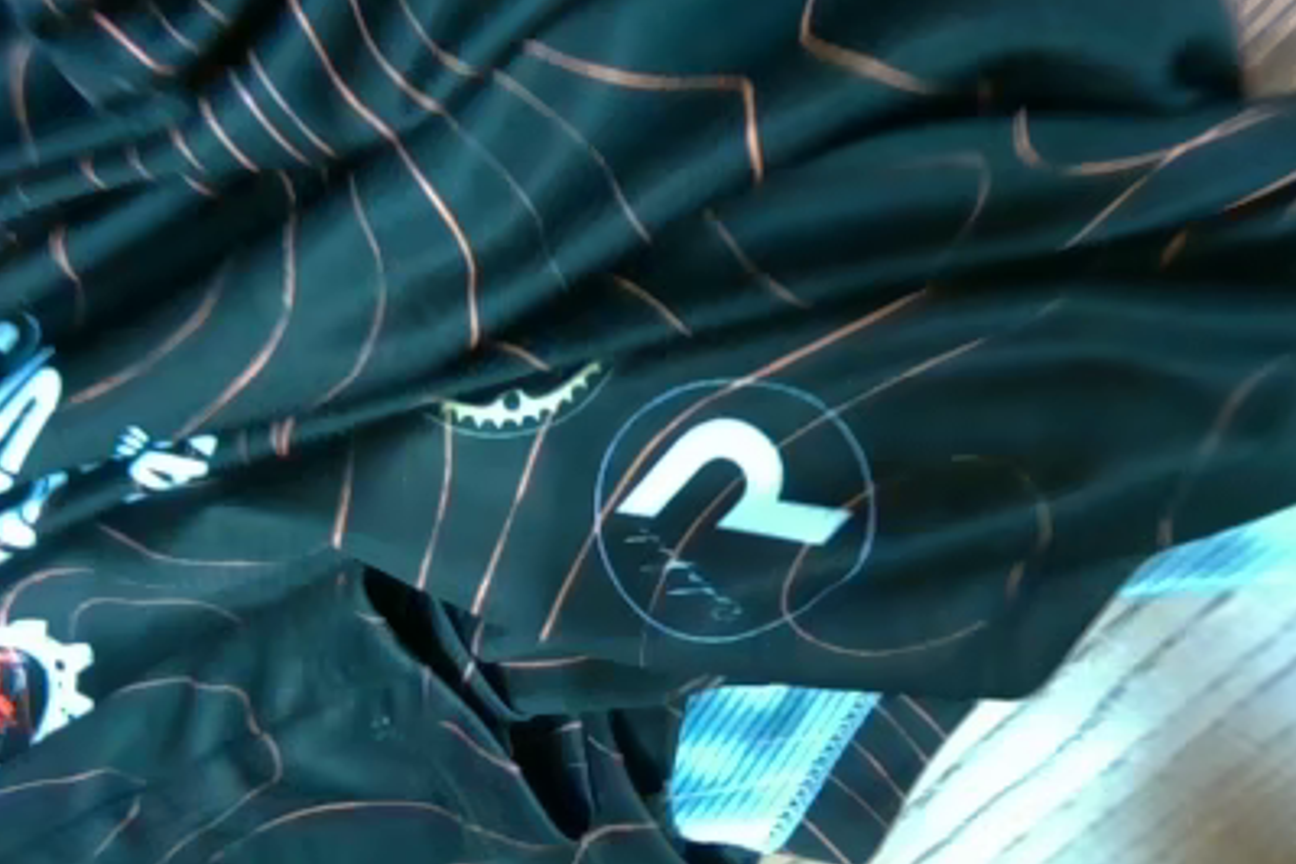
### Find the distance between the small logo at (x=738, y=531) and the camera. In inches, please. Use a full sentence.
From the viewpoint of this photo, the small logo at (x=738, y=531) is 6.7 in away.

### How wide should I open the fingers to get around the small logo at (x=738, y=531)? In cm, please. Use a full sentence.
Width-wise, the small logo at (x=738, y=531) comes in at 4.5 cm.

